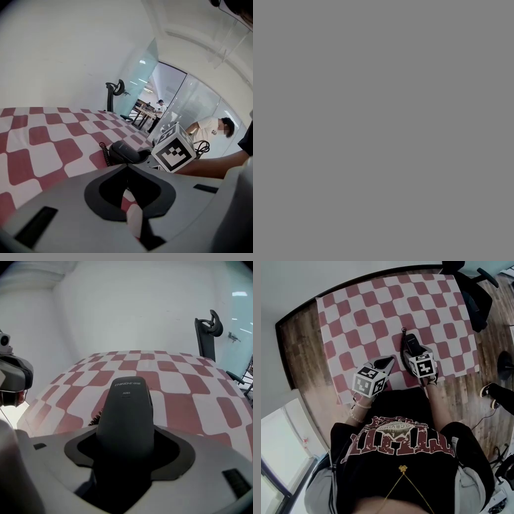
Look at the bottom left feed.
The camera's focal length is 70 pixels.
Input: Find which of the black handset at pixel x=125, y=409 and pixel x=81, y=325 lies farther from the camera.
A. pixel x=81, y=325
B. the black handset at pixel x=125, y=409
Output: A. pixel x=81, y=325
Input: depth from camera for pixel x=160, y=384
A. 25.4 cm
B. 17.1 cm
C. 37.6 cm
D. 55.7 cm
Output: B. 17.1 cm
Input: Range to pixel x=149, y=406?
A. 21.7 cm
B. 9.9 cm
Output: B. 9.9 cm
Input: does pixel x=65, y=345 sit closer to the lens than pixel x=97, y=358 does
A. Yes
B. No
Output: B. No
